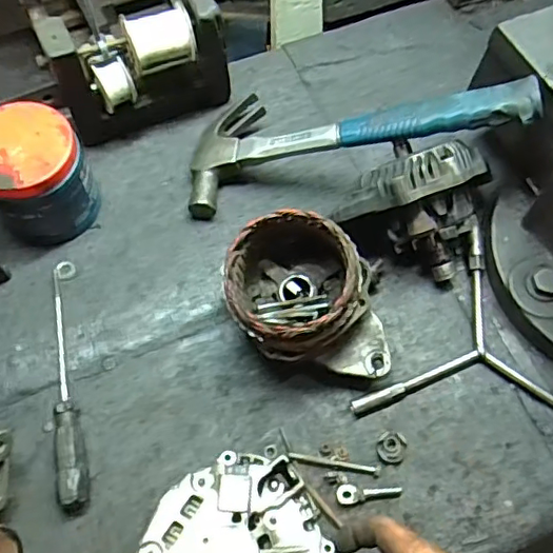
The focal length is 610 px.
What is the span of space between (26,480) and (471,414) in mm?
387

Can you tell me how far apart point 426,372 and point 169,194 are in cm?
31.5

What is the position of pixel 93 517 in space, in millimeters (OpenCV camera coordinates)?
(-150, 197, 507)

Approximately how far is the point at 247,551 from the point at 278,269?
245 millimetres

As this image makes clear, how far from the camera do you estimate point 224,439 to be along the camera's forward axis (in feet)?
1.743

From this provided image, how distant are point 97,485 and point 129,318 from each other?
14.8 centimetres

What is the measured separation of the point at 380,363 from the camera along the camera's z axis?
0.524 meters

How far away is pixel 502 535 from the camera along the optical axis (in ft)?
1.619

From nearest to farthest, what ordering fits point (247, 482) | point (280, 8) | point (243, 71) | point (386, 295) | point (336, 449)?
1. point (247, 482)
2. point (336, 449)
3. point (386, 295)
4. point (243, 71)
5. point (280, 8)

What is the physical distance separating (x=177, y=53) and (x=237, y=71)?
0.144 m

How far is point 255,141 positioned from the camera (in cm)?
60.9

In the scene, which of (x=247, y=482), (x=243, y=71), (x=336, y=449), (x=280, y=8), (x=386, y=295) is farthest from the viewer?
(x=280, y=8)

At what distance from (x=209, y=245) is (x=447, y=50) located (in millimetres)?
396

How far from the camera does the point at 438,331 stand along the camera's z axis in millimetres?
574

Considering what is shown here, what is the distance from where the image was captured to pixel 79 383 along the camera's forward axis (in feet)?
1.799

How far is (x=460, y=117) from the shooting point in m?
0.520

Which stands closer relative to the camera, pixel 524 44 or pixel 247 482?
pixel 247 482

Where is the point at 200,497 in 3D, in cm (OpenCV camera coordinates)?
(-5.0, 14.7, 40.8)

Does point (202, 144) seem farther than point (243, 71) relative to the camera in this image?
No

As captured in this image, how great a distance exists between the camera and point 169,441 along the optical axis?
0.533 m

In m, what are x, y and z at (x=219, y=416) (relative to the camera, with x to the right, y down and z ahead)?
(-0.050, 0.123, 0.541)

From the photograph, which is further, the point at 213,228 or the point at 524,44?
the point at 213,228

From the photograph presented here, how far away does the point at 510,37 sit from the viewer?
53.9cm
